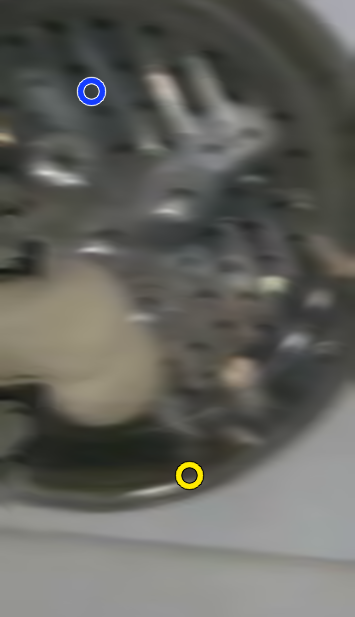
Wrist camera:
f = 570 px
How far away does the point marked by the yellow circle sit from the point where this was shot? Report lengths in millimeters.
327
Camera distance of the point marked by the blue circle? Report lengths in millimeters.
321
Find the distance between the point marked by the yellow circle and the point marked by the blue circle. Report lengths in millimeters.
228
